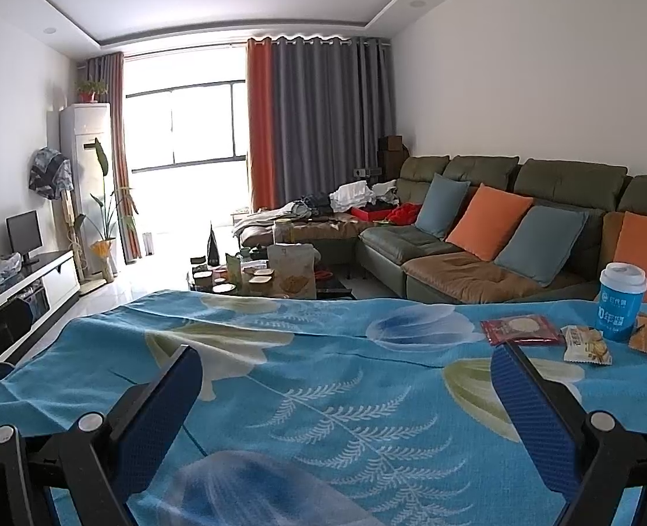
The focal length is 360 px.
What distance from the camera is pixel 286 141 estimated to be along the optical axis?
3582mm

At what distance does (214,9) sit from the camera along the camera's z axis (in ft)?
8.23

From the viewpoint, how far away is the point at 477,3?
77.60 inches

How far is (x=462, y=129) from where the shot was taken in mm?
2517

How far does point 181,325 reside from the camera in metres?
0.41

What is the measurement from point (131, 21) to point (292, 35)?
5.601 ft

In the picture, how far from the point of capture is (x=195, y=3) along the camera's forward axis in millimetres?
2309

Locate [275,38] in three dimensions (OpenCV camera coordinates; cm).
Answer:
(-54.5, -237.2, 324.8)

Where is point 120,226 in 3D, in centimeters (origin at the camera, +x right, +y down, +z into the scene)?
(-210.2, -35.0, 325.2)

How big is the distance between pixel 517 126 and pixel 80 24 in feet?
11.92

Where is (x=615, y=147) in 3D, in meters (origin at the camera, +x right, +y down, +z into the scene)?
(1.373, -0.537, 1.201)

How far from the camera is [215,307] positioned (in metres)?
0.47

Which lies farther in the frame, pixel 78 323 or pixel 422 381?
pixel 78 323

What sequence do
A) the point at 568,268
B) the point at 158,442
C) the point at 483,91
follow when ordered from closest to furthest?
the point at 158,442, the point at 568,268, the point at 483,91

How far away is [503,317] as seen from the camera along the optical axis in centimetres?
38.4

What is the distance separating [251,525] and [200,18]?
367.8 cm

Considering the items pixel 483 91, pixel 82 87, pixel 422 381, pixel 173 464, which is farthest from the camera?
pixel 82 87

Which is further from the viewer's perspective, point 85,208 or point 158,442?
point 85,208

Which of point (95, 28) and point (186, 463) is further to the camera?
point (95, 28)

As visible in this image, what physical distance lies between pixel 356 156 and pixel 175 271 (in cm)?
221.8

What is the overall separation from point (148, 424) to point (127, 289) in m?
3.13

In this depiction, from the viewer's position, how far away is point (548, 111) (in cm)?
160.9

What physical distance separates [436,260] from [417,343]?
1.40 meters
